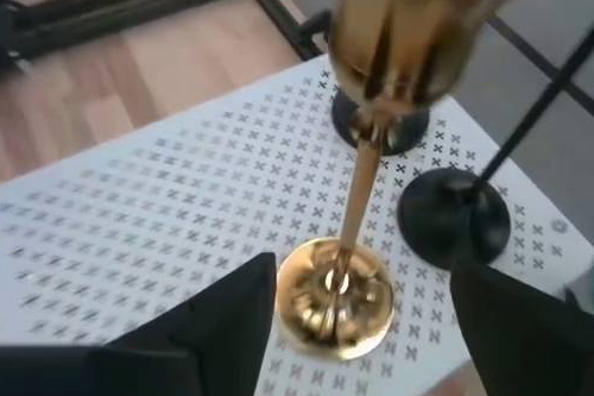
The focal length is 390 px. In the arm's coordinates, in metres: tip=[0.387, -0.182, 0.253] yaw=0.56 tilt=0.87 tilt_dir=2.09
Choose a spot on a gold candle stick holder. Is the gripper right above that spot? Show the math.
Gold candle stick holder: at (334, 300)
Spot straight below the gripper: (338, 338)
Offset right in the image ~ -0.003 m
Offset up in the image ~ 0.017 m
Image right, in the arm's axes = (cos(yaw), sin(yaw)) = (cos(0.56), sin(0.56)) = (0.847, 0.531)
Image up, in the arm's axes = (-sin(yaw), cos(yaw)) = (-0.531, 0.847)
Move = offset right * image right + offset up * image up = -0.003 * (0.847, 0.531) + 0.017 * (-0.531, 0.847) = (-0.012, 0.013) m
Goal = tip + move = (0.387, -0.182) + (-0.012, 0.013) = (0.375, -0.169) m
Distance to move = sqrt((-0.012)**2 + 0.013**2) = 0.018 m
Lined up (within 0.02 m)? 0.018 < 0.02, so yes
